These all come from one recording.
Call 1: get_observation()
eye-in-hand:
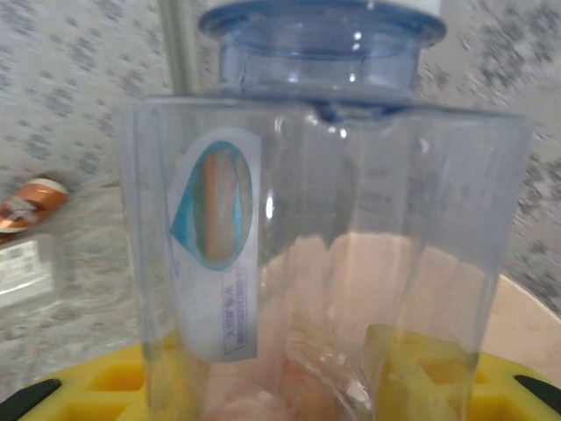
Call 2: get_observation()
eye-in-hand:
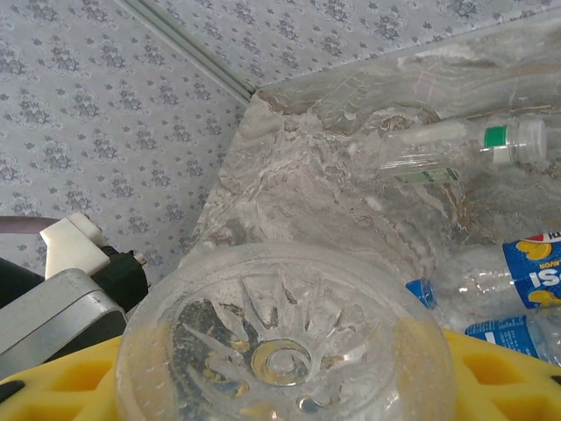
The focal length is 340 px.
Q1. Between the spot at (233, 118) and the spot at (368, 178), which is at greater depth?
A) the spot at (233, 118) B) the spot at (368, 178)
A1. A

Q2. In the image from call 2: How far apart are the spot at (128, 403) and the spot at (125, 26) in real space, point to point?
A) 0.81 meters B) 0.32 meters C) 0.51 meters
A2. A

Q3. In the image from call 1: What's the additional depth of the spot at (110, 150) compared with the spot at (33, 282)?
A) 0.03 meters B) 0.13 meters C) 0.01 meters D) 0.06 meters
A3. B

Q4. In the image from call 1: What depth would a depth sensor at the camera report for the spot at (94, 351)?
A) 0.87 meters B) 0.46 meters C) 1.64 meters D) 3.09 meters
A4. B

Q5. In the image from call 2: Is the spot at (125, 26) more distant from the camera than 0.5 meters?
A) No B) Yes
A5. B

